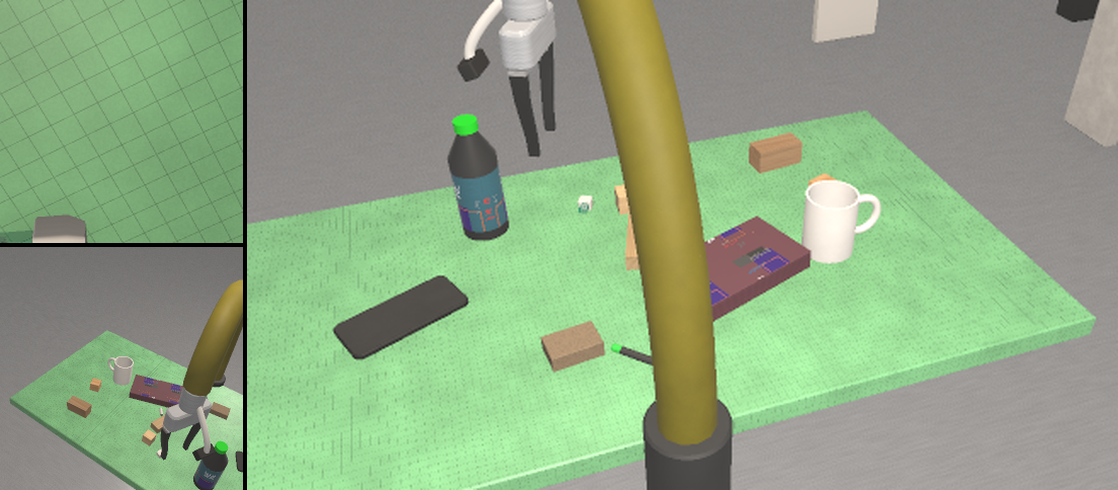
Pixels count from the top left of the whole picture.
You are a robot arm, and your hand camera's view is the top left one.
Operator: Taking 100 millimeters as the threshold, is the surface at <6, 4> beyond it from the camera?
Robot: yes
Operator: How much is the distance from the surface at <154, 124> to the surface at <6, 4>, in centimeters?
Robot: 6.4 centimeters
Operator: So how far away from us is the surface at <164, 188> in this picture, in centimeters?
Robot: 21.9 centimeters
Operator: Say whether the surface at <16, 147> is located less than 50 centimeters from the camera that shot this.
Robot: yes
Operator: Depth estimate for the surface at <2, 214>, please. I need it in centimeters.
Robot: 22.1 centimeters
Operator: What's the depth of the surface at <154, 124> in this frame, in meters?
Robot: 0.209 meters
